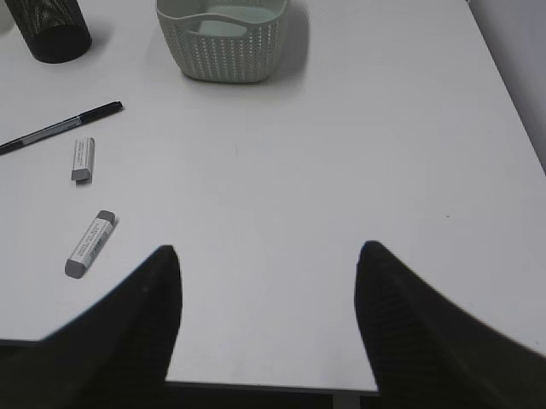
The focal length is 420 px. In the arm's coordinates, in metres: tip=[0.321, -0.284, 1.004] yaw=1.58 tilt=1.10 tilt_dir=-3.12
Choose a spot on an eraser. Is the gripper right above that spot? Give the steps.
Eraser: pixel (84, 149)
Spot straight below the gripper: below the picture
Offset right in the picture ~ -0.198 m
Offset up in the picture ~ 0.259 m
Picture right, in the arm's axes = (cos(yaw), sin(yaw)) = (cos(1.58), sin(1.58)) = (-0.009, 1.000)
Picture up, in the arm's axes = (-sin(yaw), cos(yaw)) = (-1.000, -0.009)
Move = offset right * picture right + offset up * picture up = -0.198 * (-0.009, 1.000) + 0.259 * (-1.000, -0.009) = (-0.257, -0.200) m
Target = tip + move = (0.321, -0.284) + (-0.257, -0.200) = (0.064, -0.484) m
Distance to move = sqrt((-0.257)**2 + (-0.200)**2) = 0.326 m
Lined up (within 0.02 m)? 0.326 >= 0.02, so no
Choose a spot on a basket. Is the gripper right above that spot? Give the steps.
Basket: pixel (220, 40)
Spot straight below the gripper: below the picture
Offset right in the picture ~ -0.053 m
Offset up in the picture ~ 0.364 m
Picture right, in the arm's axes = (cos(yaw), sin(yaw)) = (cos(1.58), sin(1.58)) = (-0.009, 1.000)
Picture up, in the arm's axes = (-sin(yaw), cos(yaw)) = (-1.000, -0.009)
Move = offset right * picture right + offset up * picture up = -0.053 * (-0.009, 1.000) + 0.364 * (-1.000, -0.009) = (-0.364, -0.056) m
Target = tip + move = (0.321, -0.284) + (-0.364, -0.056) = (-0.043, -0.340) m
Distance to move = sqrt((-0.364)**2 + (-0.056)**2) = 0.368 m
Lined up (within 0.02 m)? 0.368 >= 0.02, so no
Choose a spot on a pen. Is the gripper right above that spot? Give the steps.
Pen: pixel (111, 108)
Spot straight below the gripper: below the picture
Offset right in the picture ~ -0.184 m
Offset up in the picture ~ 0.327 m
Picture right, in the arm's axes = (cos(yaw), sin(yaw)) = (cos(1.58), sin(1.58)) = (-0.009, 1.000)
Picture up, in the arm's axes = (-sin(yaw), cos(yaw)) = (-1.000, -0.009)
Move = offset right * picture right + offset up * picture up = -0.184 * (-0.009, 1.000) + 0.327 * (-1.000, -0.009) = (-0.325, -0.187) m
Target = tip + move = (0.321, -0.284) + (-0.325, -0.187) = (-0.004, -0.471) m
Distance to move = sqrt((-0.325)**2 + (-0.187)**2) = 0.375 m
Lined up (within 0.02 m)? 0.375 >= 0.02, so no
